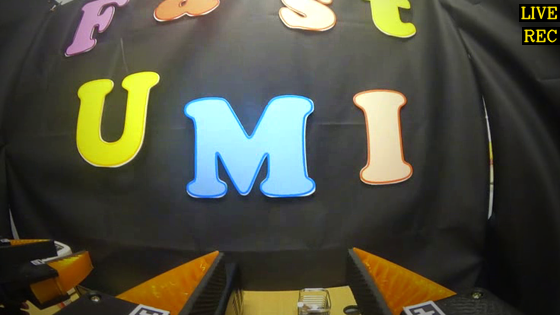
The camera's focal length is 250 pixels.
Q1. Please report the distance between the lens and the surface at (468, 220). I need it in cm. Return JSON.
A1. {"value_cm": 62.2}

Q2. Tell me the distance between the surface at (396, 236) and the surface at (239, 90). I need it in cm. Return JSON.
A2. {"value_cm": 66.5}

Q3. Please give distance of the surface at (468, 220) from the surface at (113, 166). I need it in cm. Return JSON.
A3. {"value_cm": 115.3}

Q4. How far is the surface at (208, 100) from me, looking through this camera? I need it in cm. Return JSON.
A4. {"value_cm": 61.3}

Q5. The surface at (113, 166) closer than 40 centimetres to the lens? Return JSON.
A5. {"value": false}

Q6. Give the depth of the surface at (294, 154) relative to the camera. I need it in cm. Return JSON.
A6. {"value_cm": 63.1}

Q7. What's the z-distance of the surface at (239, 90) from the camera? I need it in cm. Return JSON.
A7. {"value_cm": 62.0}

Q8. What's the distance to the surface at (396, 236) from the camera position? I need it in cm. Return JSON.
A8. {"value_cm": 65.2}

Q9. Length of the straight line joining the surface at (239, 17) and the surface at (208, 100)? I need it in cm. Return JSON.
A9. {"value_cm": 31.5}

